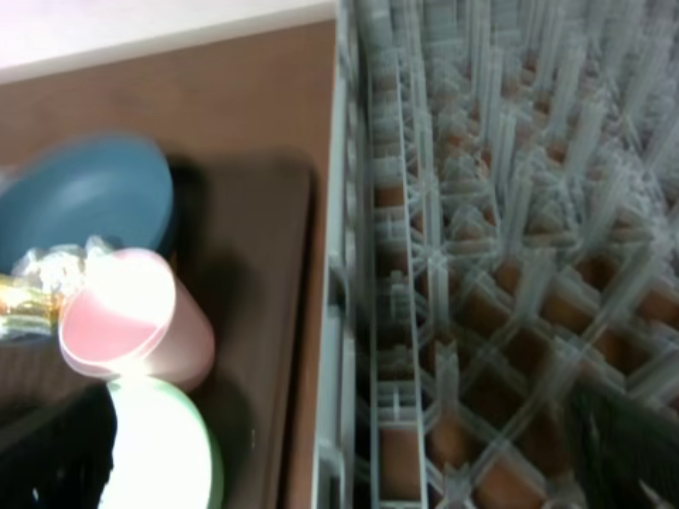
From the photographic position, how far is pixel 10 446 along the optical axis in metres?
0.066

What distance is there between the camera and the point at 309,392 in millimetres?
311

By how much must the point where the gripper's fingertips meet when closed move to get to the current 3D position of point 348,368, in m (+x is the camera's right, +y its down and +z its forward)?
(0.007, 0.023, 0.136)

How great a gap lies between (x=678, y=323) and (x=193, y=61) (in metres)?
0.537

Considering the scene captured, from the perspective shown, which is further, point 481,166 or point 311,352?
point 481,166

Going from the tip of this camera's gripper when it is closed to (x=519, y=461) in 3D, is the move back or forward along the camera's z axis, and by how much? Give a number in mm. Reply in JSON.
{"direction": "forward", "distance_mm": 167}

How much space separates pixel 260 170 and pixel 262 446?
0.240 metres

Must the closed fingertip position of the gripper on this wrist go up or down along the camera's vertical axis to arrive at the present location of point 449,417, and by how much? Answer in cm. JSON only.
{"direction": "down", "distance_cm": 6.6}

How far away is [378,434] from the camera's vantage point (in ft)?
0.910

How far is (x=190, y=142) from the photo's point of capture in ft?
1.536

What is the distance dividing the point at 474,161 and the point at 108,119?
1.346 feet

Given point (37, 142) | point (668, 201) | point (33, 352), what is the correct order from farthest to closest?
point (37, 142) > point (33, 352) > point (668, 201)

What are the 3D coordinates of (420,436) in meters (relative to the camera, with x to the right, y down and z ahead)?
(0.048, 0.108, 0.273)

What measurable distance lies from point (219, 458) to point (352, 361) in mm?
119

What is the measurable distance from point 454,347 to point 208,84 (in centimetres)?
39.8

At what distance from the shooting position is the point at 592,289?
0.968ft

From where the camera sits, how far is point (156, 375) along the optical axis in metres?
0.283

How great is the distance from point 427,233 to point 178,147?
0.278m

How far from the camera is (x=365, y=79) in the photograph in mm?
426

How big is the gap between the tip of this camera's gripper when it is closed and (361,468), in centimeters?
18.3

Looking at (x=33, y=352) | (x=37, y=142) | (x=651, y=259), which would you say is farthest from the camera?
(x=37, y=142)

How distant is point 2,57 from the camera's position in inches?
23.91

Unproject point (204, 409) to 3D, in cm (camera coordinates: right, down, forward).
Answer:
(-9.4, 10.8, 31.8)

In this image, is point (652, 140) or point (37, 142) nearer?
point (652, 140)

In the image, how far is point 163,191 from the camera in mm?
393

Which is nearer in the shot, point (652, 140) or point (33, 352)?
point (652, 140)

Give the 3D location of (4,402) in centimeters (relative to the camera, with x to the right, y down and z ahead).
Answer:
(-26.2, 11.6, 35.3)
